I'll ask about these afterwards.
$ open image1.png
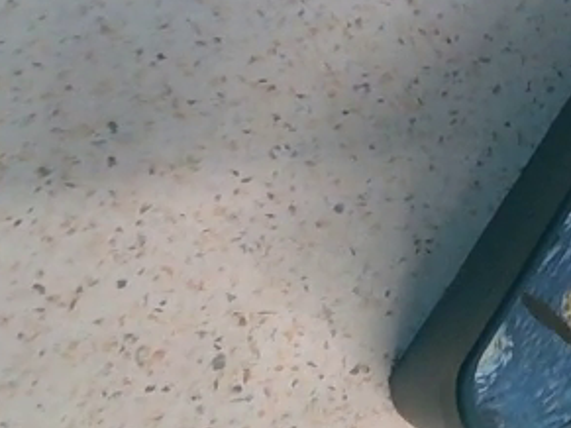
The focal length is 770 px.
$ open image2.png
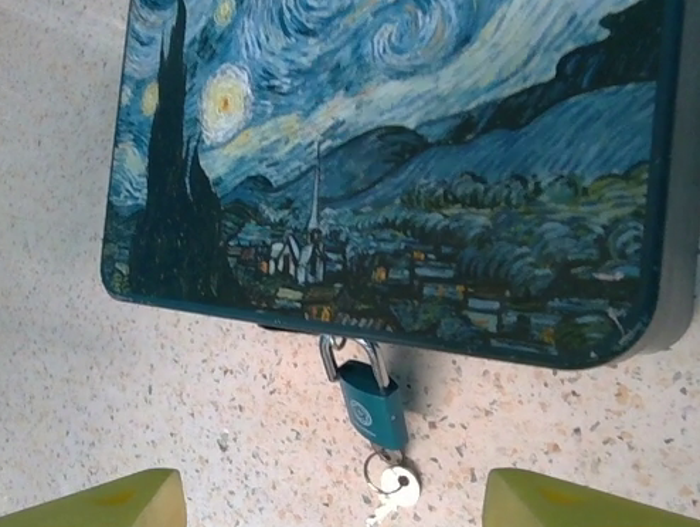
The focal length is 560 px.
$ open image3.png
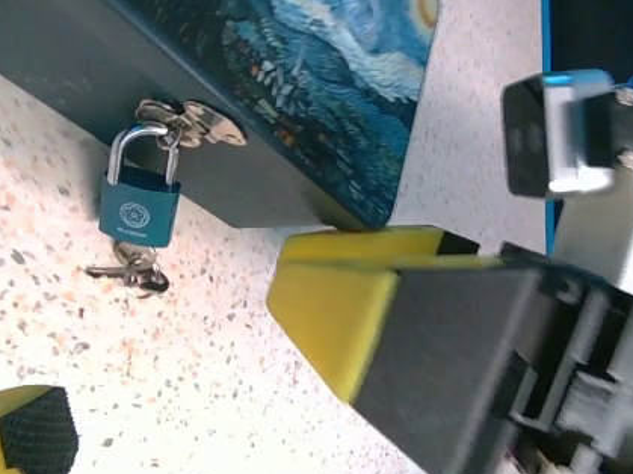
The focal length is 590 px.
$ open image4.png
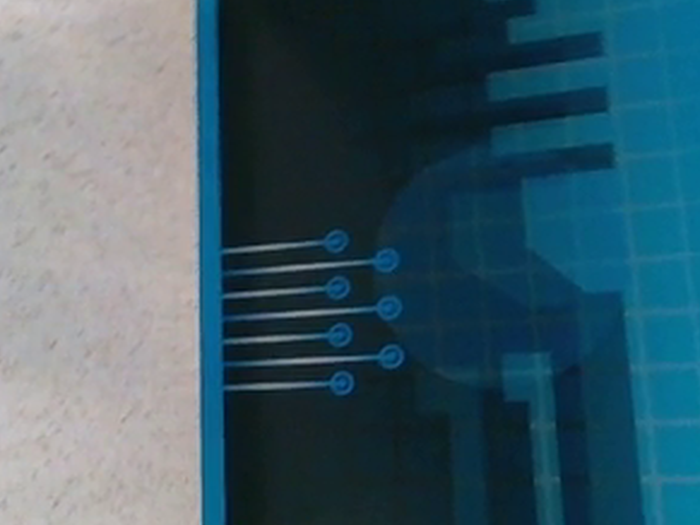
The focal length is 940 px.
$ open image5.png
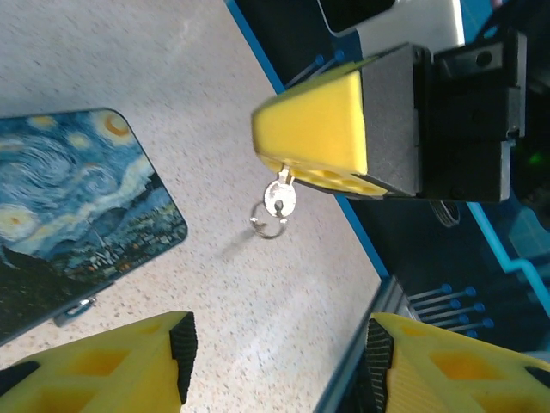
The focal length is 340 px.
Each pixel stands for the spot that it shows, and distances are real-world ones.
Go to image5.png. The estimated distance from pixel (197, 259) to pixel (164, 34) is 34.5 centimetres.
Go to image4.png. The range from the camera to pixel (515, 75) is 73.2 centimetres.
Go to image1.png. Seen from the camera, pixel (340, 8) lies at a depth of 27.0 centimetres.
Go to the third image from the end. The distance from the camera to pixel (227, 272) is 26.3 centimetres.
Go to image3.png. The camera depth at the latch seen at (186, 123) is 17.4 centimetres.
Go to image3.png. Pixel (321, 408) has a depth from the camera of 31.6 centimetres.
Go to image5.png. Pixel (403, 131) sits 12.7 centimetres from the camera.
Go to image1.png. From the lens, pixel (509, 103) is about 26.9 centimetres away.
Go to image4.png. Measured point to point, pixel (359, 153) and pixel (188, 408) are 24.5 centimetres apart.
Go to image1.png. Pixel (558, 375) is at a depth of 17.4 centimetres.
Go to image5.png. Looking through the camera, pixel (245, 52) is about 65.7 centimetres away.
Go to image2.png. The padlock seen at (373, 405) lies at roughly 17.5 centimetres from the camera.
